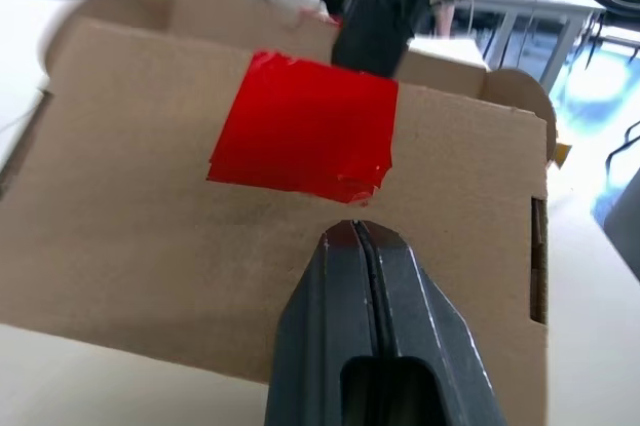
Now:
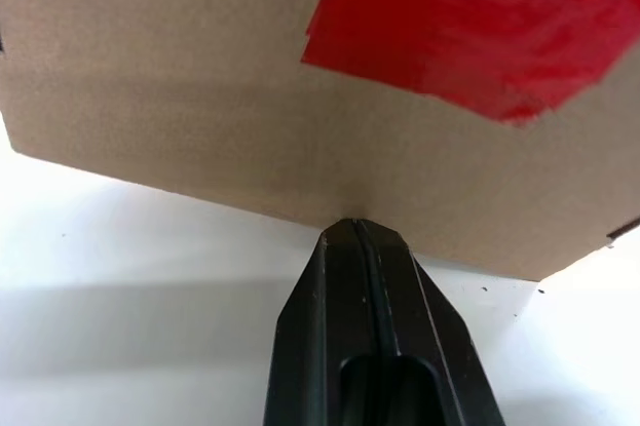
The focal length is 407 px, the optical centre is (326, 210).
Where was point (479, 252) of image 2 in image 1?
hidden
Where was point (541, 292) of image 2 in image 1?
hidden
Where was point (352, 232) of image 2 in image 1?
on the gripper
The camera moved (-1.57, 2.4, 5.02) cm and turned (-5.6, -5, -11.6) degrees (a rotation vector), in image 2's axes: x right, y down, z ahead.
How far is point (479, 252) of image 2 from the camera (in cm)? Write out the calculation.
In image 1: hidden, so can't triangulate
Estimated depth ≈ 10.4 cm
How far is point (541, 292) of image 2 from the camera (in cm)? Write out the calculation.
In image 1: hidden, so can't triangulate
Estimated depth ≈ 12.3 cm
